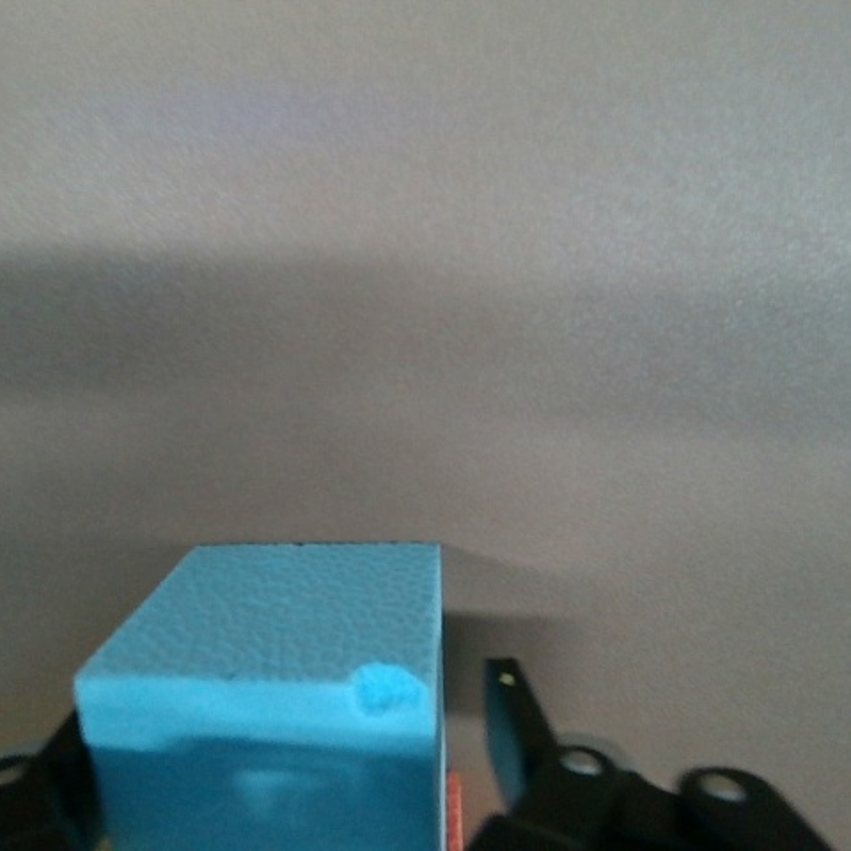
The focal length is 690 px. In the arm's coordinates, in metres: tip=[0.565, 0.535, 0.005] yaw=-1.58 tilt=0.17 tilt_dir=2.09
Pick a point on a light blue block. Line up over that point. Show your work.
Light blue block: at (259, 710)
Where the gripper would land: (319, 667)
Offset right in the picture ≈ 0.003 m
Offset up in the picture ≈ 0.027 m (measured parallel to the ground, though from here the point appears below the landing spot)
Picture right, in the arm's axes = (cos(yaw), sin(yaw)) = (cos(-1.58), sin(-1.58)) = (-0.009, -1.000)
Picture up, in the arm's axes = (-sin(yaw), cos(yaw)) = (1.000, -0.009)
Move = offset right × picture right + offset up × picture up = 0.003 × (-0.009, -1.000) + 0.027 × (1.000, -0.009) = (0.027, -0.003) m
New position = tip + move = (0.565, 0.535) + (0.027, -0.003) = (0.592, 0.532) m
Distance to move = √(0.027² + (-0.003)²) = 0.027 m
Already lined up (within 0.02 m)? 0.027 ≥ 0.02, so no
